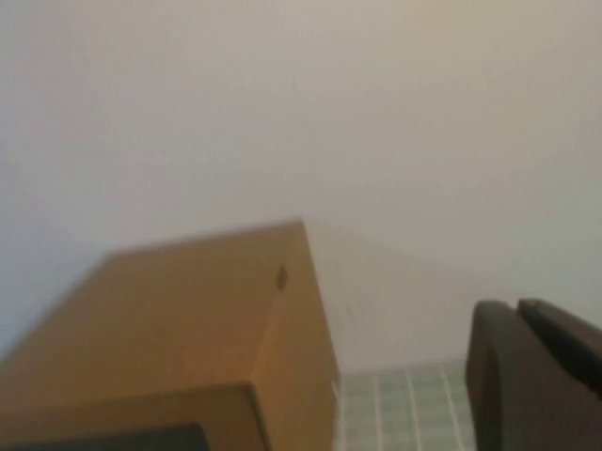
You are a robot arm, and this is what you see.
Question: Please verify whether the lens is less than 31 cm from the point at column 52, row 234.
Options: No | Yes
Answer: No

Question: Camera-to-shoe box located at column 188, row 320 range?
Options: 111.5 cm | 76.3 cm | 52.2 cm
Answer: 52.2 cm

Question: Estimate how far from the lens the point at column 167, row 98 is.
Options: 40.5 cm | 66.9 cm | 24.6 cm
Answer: 66.9 cm

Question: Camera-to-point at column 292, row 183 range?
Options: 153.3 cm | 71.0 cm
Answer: 71.0 cm

